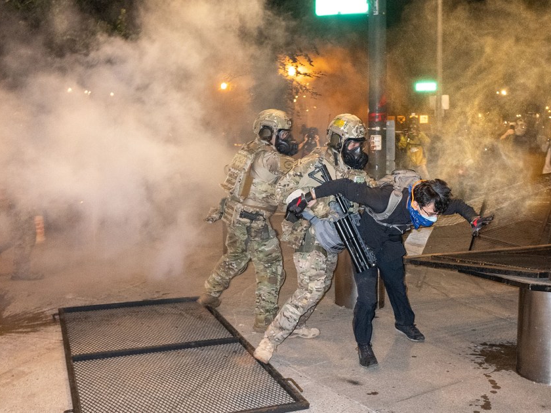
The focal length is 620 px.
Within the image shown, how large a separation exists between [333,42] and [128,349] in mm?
9615

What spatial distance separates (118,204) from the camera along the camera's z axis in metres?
9.28

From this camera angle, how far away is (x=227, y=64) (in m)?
10.1

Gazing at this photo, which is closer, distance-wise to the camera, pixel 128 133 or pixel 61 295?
pixel 61 295

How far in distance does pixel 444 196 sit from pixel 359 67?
1472 centimetres

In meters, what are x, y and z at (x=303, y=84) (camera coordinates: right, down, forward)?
(0.57, -2.46, 12.51)

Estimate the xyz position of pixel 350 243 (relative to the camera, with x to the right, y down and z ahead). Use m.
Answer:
(0.51, 0.25, 4.20)

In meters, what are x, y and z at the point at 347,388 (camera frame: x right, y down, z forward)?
(0.45, 1.13, 3.82)

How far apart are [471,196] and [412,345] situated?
7.95m

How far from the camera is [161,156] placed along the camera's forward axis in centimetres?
854

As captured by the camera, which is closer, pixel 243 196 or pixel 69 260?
pixel 243 196

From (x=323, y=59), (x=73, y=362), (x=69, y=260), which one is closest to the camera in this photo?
(x=73, y=362)

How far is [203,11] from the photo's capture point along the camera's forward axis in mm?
8526

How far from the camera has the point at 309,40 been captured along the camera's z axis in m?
10.9

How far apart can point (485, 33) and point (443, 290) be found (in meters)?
11.6

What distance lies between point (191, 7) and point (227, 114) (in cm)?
369

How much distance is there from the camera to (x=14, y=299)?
235 inches

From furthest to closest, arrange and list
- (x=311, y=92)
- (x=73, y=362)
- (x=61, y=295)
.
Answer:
(x=311, y=92)
(x=61, y=295)
(x=73, y=362)

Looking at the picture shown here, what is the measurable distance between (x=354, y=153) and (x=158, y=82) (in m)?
4.82

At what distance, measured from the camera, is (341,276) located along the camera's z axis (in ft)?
18.5

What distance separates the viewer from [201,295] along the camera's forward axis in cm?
559

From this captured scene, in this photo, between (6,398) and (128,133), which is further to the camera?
(128,133)

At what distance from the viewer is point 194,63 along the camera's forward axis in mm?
9171
